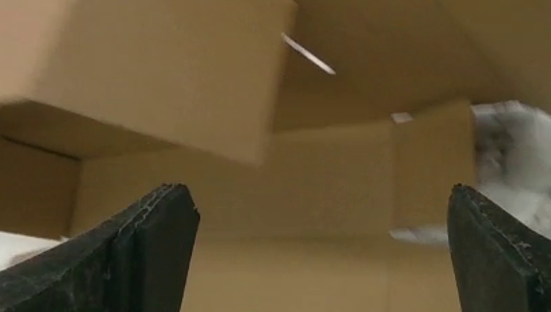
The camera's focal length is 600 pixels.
Q1. Does the surface at x=321, y=263 appear closer to the camera than the surface at x=230, y=44 in this picture? True or false?
A1. false

Q2. Determine whether the surface at x=490, y=114 is positioned at a distance of less than 20 centimetres from the camera. True or false?
A2. false

Q3. Distance of the surface at x=110, y=159 from the lens? No need to be exact.
A3. ~44 centimetres

Q4. Compared to the surface at x=444, y=41, how much farther from the lens is the surface at x=195, y=170? No need to be exact.
A4. ~18 centimetres

